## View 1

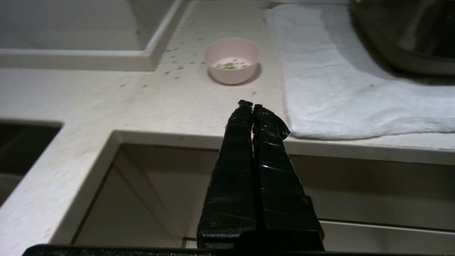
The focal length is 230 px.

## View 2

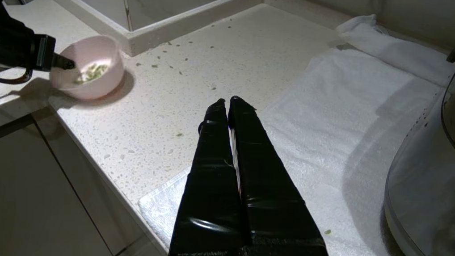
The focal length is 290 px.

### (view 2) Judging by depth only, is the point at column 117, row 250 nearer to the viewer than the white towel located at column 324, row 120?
No

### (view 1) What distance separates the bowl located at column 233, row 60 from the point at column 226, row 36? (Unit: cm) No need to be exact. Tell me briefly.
Roughly 12 centimeters.

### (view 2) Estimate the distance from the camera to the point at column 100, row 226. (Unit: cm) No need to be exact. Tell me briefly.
Roughly 85 centimeters from the viewpoint.

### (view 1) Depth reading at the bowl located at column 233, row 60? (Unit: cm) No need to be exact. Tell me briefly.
Close to 55 centimeters.

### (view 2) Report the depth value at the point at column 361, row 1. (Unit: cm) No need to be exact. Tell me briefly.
63 centimeters, roughly.

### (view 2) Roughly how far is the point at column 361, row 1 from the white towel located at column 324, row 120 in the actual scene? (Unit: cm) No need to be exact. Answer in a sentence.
It's about 35 centimeters.

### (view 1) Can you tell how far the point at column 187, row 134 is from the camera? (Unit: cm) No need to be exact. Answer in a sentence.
I'd estimate 41 centimeters.

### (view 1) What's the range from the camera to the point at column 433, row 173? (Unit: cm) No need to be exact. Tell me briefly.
42 centimeters from the camera.

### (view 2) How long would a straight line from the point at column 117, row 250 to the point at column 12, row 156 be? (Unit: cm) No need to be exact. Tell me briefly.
About 60 centimeters.

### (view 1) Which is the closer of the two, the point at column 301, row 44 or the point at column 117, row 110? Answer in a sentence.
The point at column 117, row 110 is the nearer one.

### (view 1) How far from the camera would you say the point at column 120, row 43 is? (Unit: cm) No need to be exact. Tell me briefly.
52 centimeters from the camera.

